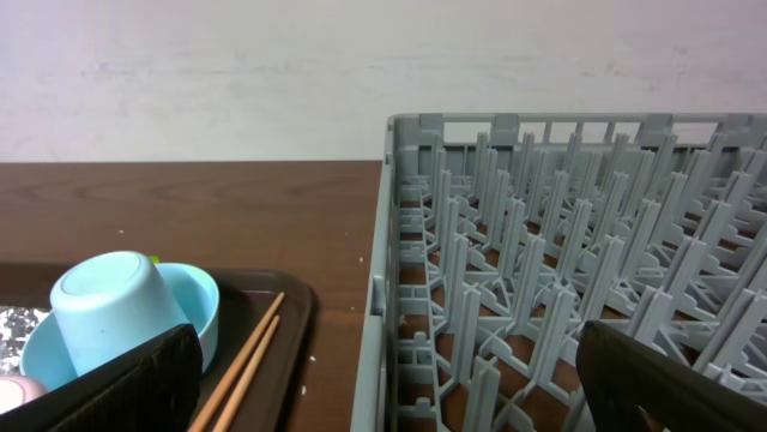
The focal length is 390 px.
| finger alignment to the shallow light-blue dish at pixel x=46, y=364 | 217 mm to the left, 121 mm down |
| lateral move to align with the light-blue cup | 155 mm to the left |
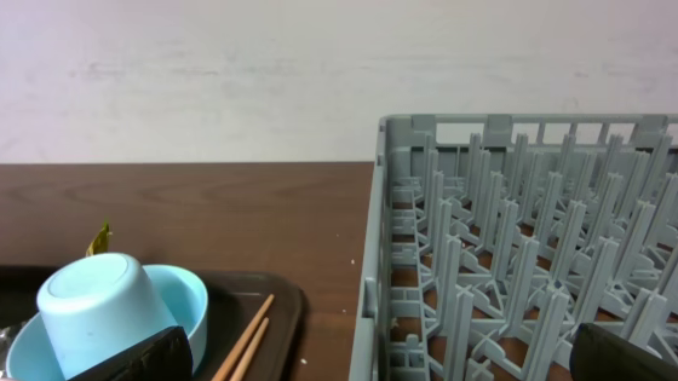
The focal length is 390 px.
| finger alignment to the shallow light-blue dish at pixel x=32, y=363 | 219 mm to the left, 119 mm down |
| lateral move to align with the light-blue cup | 156 mm to the left |
